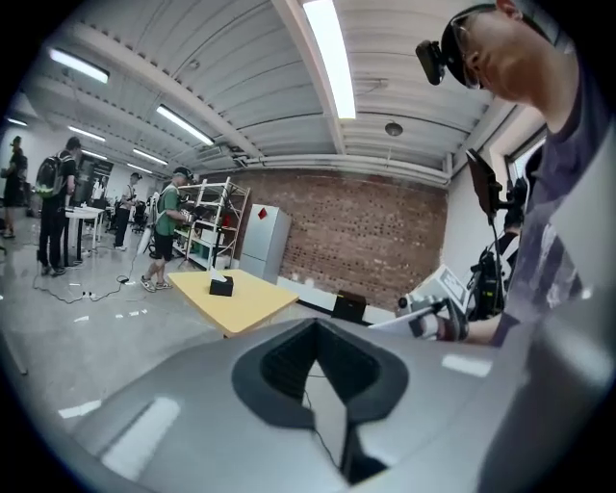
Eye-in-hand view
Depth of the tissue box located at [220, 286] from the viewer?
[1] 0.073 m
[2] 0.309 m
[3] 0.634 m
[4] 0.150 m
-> 3
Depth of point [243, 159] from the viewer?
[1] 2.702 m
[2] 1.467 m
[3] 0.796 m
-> 1
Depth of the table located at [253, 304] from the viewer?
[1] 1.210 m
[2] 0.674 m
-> 2
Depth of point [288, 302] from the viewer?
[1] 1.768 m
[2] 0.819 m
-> 2
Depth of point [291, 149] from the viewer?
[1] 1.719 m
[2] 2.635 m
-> 2
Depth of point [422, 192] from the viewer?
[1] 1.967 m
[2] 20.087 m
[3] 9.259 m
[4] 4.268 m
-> 1
